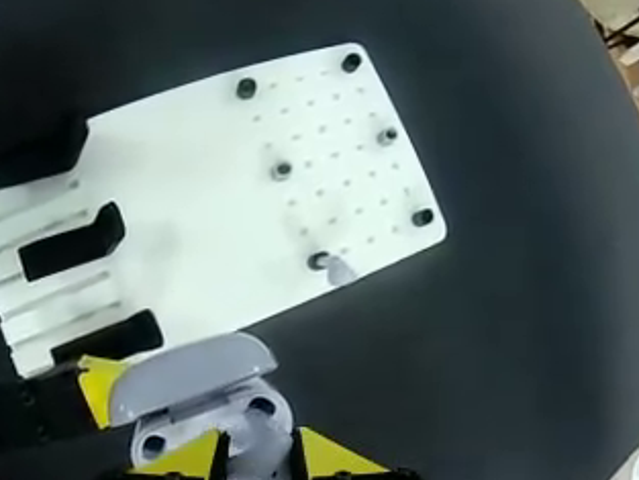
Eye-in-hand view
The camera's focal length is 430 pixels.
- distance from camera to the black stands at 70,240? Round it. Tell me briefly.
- Along the camera's viewing axis, the black stands at 70,240 is 0.20 m out.
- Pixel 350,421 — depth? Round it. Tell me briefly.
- Measured from the camera, pixel 350,421 is 0.27 m away.
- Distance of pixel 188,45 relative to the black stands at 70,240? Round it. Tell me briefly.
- From the black stands at 70,240 to pixel 188,45 it is 0.16 m.
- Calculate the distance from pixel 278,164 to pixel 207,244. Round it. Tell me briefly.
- Measured point to point, pixel 278,164 and pixel 207,244 are 0.06 m apart.
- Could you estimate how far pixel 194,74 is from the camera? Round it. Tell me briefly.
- Looking through the camera, pixel 194,74 is about 0.27 m away.
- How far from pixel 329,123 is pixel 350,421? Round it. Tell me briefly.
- Measured point to point, pixel 350,421 and pixel 329,123 are 0.20 m apart.
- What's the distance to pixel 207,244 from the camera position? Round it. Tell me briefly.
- The camera sees pixel 207,244 at a depth of 0.25 m.
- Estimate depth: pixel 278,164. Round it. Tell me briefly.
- In camera coordinates, pixel 278,164 has a depth of 0.26 m.
